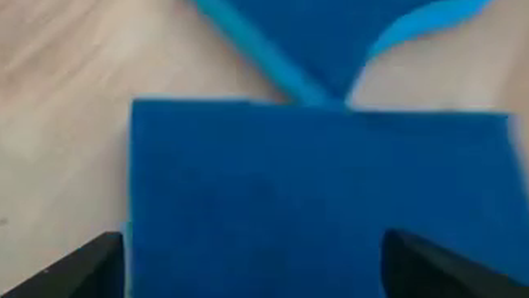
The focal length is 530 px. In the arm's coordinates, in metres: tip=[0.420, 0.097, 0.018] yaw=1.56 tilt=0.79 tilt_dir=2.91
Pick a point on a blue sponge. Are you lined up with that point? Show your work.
Blue sponge: at (274, 188)
Where the gripper would land if lowered straight down: (238, 257)
Gap right in the image ≈ 0.009 m
Gap up in the image ≈ 0.016 m
Image right, in the arm's axes = (cos(yaw), sin(yaw)) = (cos(1.56), sin(1.56)) = (0.011, 1.000)
Image up, in the arm's axes = (-sin(yaw), cos(yaw)) = (-1.000, 0.011)
Move = gap right · image right + gap up · image up = 0.009 · (0.011, 1.000) + 0.016 · (-1.000, 0.011) = (-0.016, 0.009) m
New position = tip + move = (0.420, 0.097) + (-0.016, 0.009) = (0.404, 0.106) m
Length of the move = √((-0.016)² + 0.009²) = 0.018 m
Lined up (within 0.02 m)? 0.018 < 0.02, so yes
